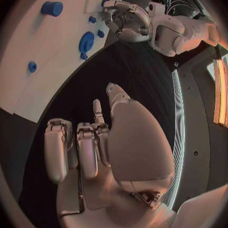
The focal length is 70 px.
[request] I'd like the distance from the camera to the gear at (87, 42).
[A] 0.165 meters
[B] 0.361 meters
[reply] A
[request] Depth estimate for point (58, 81), please.
[A] 0.179 meters
[B] 0.281 meters
[C] 0.698 meters
[D] 0.443 meters
[reply] A
[request] How far away does point (73, 48) sit from the point where this was shot?
[A] 0.431 meters
[B] 0.716 meters
[C] 0.156 meters
[D] 0.259 meters
[reply] C
[request] Compute the depth of point (68, 71) in camera coordinates.
[A] 0.809 meters
[B] 0.100 meters
[C] 0.403 meters
[D] 0.201 meters
[reply] D
